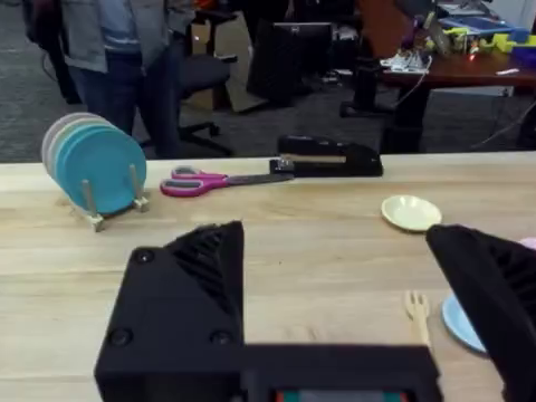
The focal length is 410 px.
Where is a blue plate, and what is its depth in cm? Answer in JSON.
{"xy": [455, 317], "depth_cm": 42.6}
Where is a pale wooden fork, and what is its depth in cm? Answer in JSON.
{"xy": [418, 307], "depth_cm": 44.5}
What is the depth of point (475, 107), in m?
3.074
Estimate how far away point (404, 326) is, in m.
0.426
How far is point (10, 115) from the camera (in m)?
2.935
